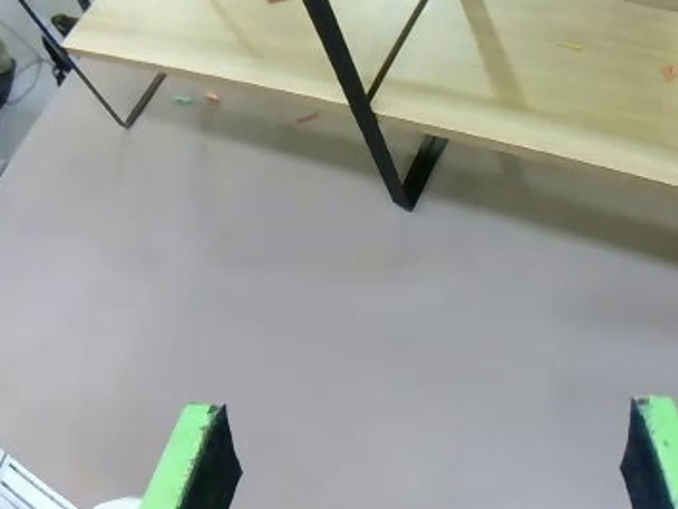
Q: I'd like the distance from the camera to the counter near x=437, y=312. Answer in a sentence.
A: I'd estimate 63.0cm.
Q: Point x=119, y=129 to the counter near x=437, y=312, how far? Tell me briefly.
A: About 50.2cm.
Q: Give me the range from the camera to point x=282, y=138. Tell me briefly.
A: Roughly 77.7cm from the viewpoint.
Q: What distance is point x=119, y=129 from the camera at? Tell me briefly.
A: Around 87.2cm.
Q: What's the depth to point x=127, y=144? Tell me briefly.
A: Roughly 85.5cm.
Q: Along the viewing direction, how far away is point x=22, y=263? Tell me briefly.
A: 82.5cm from the camera.
